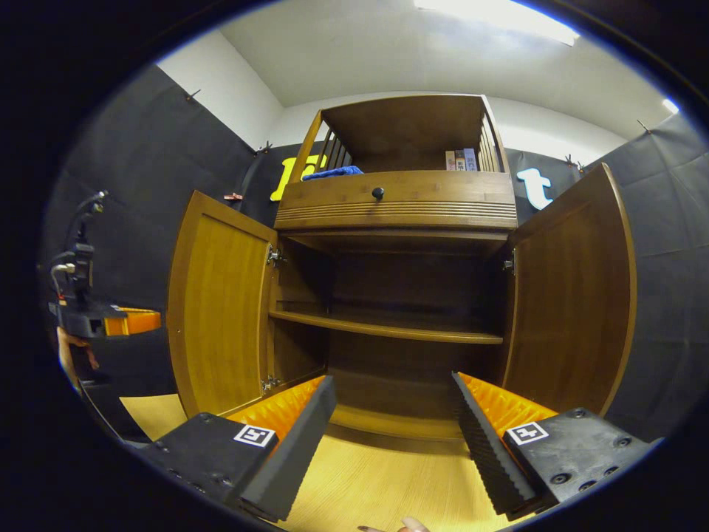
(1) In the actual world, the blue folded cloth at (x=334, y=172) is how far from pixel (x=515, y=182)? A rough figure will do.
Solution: 93 centimeters
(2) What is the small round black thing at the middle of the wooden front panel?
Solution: A drawer knob
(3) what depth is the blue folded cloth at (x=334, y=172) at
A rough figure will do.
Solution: Its depth is about 61 centimeters.
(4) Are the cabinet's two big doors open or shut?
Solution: Wide open
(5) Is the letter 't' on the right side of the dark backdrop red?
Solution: No, it's light blue
